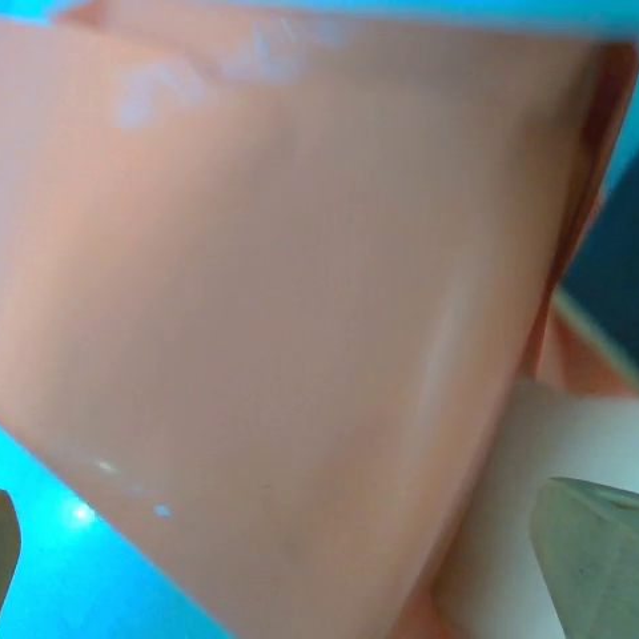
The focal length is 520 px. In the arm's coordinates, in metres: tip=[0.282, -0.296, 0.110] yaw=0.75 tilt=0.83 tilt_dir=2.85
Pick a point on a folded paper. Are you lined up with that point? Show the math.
Folded paper: pixel (244, 305)
Going straight down, the gripper lands at: (316, 495)
Gap right in the picture ≈ -0.016 m
Gap up in the picture ≈ 0.043 m
Picture right, in the arm's axes = (cos(yaw), sin(yaw)) = (cos(0.75), sin(0.75)) = (0.732, 0.682)
Picture up, in the arm's axes = (-sin(yaw), cos(yaw)) = (-0.682, 0.732)
Move = gap right · picture right + gap up · picture up = -0.016 · (0.732, 0.682) + 0.043 · (-0.682, 0.732) = (-0.041, 0.021) m
Target = tip + move = (0.282, -0.296) + (-0.041, 0.021) = (0.241, -0.275) m
Distance to move = √((-0.041)² + 0.021²) = 0.046 m
Lined up (within 0.02 m)? 0.046 ≥ 0.02, so no
